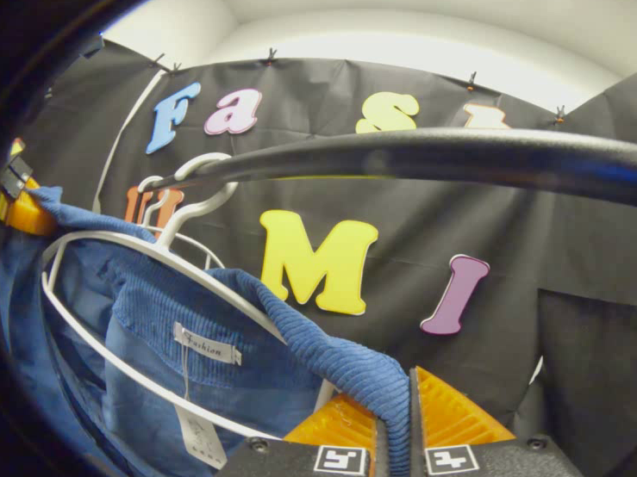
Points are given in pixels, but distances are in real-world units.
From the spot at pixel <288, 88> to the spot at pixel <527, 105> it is 82.0 cm.
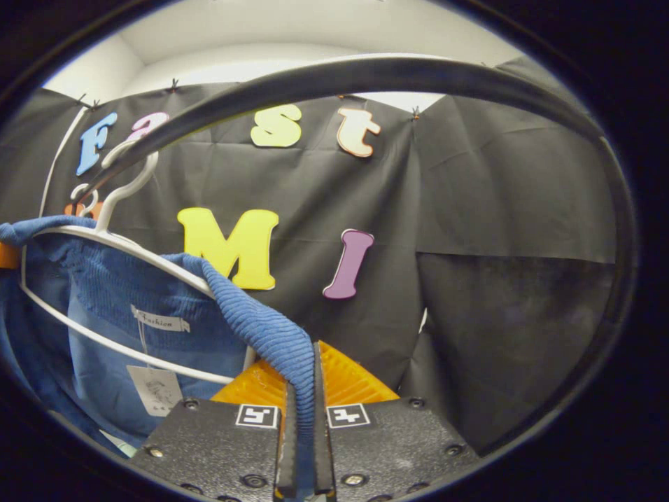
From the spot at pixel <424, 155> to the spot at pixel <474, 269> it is 53.5 cm.
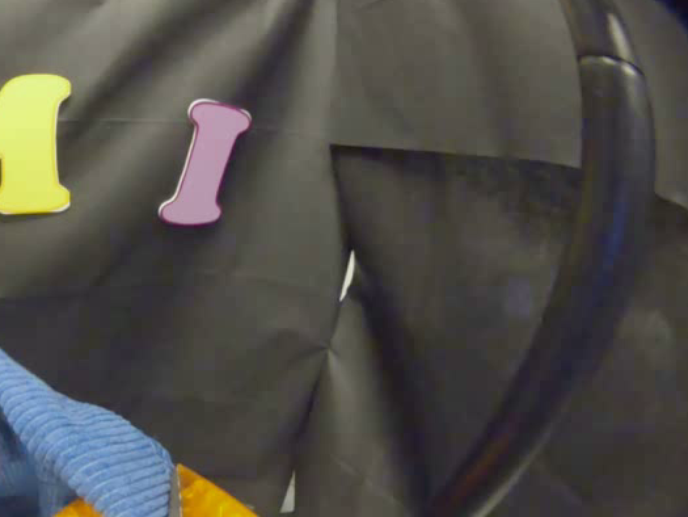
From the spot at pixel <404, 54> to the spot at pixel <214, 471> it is 117.3 cm.
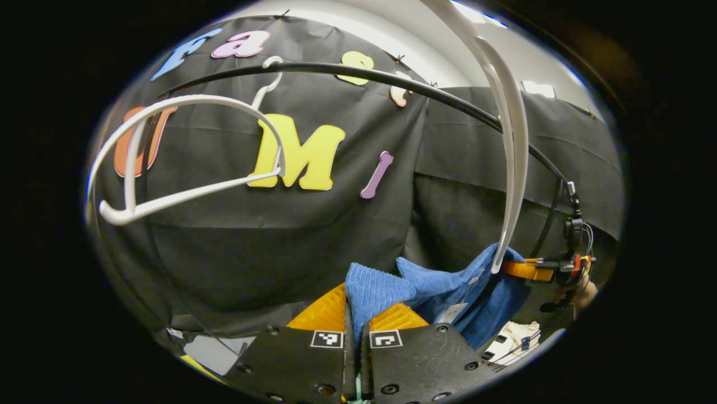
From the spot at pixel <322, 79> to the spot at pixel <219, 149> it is 45.6 cm.
